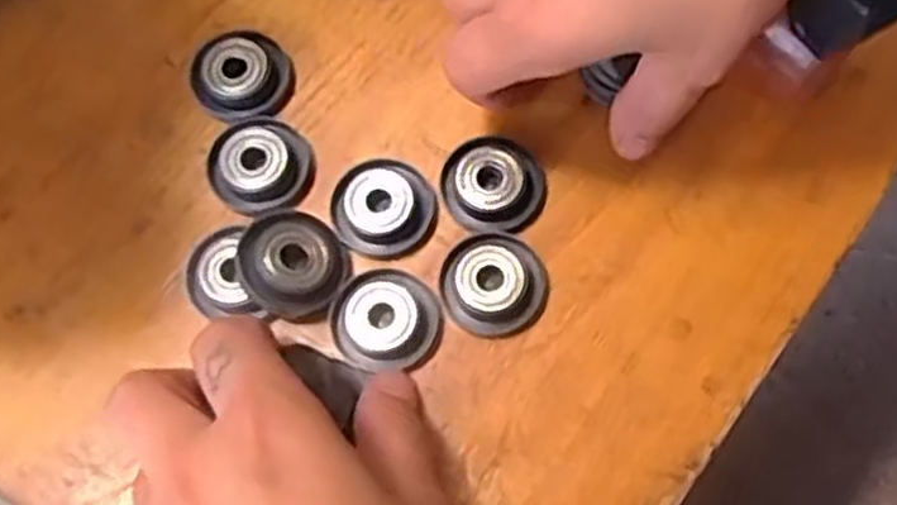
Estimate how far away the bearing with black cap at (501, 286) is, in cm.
30.5
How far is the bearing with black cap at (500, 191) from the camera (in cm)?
31.6
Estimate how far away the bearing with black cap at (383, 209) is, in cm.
31.2
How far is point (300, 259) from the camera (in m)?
0.294
